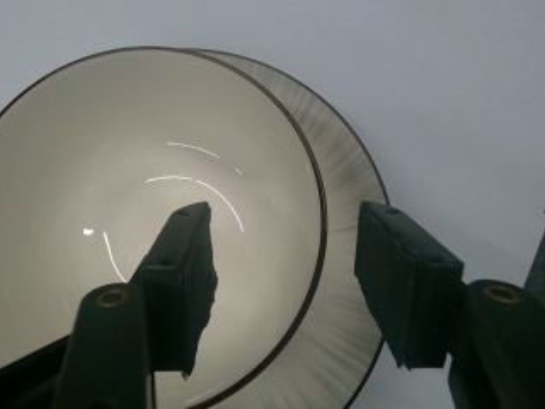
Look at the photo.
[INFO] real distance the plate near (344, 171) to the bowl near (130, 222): 10 centimeters
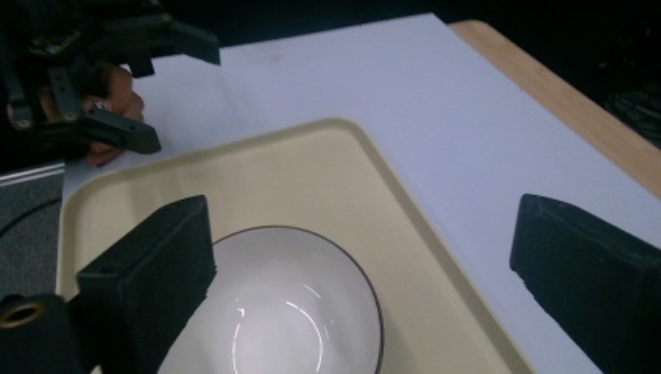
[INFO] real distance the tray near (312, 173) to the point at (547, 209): 25 centimeters
